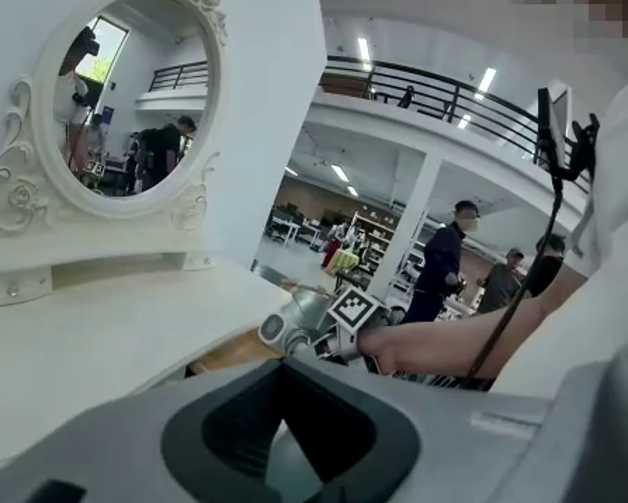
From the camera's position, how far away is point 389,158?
3835 mm

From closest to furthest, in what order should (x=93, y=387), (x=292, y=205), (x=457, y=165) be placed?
1. (x=93, y=387)
2. (x=457, y=165)
3. (x=292, y=205)

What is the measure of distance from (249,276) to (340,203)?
5.344 metres

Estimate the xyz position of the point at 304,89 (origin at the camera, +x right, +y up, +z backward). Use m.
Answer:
(-0.024, 0.953, -1.089)

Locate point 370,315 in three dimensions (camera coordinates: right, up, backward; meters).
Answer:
(0.091, -0.100, -0.332)

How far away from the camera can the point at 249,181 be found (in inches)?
38.28

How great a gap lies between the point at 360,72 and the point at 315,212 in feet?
11.547

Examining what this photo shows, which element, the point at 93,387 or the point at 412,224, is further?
the point at 412,224

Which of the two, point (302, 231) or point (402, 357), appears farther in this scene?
point (302, 231)

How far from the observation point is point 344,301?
36.8 cm

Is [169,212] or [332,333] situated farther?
[169,212]

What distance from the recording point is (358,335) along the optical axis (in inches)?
12.81

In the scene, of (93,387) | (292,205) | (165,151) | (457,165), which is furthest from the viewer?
(292,205)

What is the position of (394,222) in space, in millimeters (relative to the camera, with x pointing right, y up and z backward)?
(2250, 807, -5934)

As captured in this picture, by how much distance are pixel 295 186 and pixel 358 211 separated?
6.173 ft

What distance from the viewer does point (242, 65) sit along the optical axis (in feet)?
2.010

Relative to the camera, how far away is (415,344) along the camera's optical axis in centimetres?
30.7

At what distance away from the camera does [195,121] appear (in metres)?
0.605

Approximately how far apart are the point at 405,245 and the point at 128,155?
312.5cm

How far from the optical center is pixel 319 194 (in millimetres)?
5850

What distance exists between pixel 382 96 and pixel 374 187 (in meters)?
2.417

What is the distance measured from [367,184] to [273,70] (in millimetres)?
5107

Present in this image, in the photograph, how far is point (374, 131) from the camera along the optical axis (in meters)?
3.106
